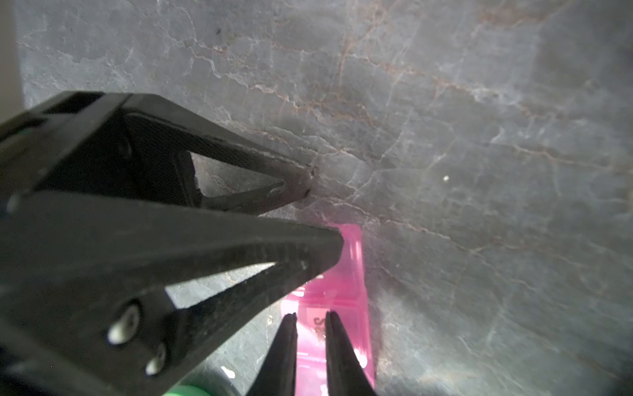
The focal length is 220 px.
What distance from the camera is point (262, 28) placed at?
119 mm

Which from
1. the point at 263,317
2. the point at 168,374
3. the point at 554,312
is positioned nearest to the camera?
the point at 168,374

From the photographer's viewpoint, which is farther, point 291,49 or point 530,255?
point 291,49

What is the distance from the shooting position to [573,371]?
89mm

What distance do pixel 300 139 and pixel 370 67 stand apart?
0.05 meters

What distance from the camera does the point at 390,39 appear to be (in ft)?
0.32

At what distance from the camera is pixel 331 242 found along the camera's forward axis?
77mm

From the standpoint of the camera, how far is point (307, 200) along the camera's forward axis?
120mm

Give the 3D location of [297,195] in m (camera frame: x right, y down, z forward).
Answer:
(-0.006, -0.001, 0.114)

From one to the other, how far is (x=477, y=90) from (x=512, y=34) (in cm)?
2.0

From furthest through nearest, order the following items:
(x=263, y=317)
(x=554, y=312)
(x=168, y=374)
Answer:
1. (x=263, y=317)
2. (x=554, y=312)
3. (x=168, y=374)

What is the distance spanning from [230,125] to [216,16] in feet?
0.19

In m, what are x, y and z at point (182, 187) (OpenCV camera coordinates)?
(-0.055, -0.004, 0.096)

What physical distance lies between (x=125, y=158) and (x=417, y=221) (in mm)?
121

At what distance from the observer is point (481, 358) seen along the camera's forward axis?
0.327ft

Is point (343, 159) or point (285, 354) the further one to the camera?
point (343, 159)

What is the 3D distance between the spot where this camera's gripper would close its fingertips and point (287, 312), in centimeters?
3.7

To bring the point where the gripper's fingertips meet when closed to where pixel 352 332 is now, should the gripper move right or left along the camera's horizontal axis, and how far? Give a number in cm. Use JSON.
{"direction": "right", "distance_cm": 2.0}

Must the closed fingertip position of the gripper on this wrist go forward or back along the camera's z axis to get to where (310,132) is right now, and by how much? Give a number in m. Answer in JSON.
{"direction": "forward", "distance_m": 0.020}

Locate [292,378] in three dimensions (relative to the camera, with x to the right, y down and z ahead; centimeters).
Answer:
(-0.6, 5.8, 7.6)

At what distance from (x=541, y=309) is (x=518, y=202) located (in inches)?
1.66

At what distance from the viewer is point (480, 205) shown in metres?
0.09

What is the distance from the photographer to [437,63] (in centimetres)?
9.4

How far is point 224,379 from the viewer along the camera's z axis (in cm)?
15.4

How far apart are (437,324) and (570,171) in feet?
0.26

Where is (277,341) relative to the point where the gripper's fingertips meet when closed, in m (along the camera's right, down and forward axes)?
(-0.012, -0.005, -0.020)

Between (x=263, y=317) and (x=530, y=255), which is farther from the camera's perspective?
(x=263, y=317)
